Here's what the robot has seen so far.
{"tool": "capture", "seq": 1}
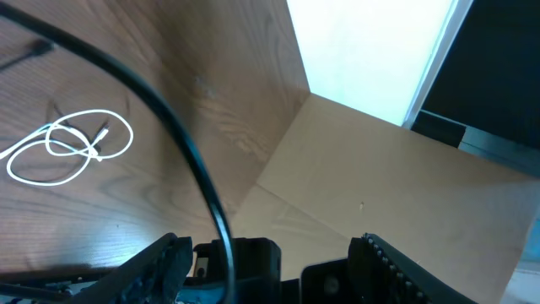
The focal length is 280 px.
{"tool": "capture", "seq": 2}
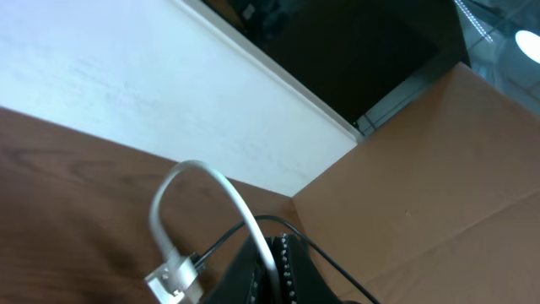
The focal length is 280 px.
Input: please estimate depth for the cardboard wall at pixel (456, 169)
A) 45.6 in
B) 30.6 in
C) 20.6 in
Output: B) 30.6 in
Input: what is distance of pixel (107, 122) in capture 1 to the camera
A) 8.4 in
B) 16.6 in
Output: B) 16.6 in
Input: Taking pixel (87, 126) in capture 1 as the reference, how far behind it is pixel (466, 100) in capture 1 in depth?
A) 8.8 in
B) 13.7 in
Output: B) 13.7 in
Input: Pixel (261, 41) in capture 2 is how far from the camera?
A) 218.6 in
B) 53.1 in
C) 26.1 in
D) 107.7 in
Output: C) 26.1 in
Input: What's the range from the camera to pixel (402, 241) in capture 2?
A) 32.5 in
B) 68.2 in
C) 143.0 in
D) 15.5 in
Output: A) 32.5 in
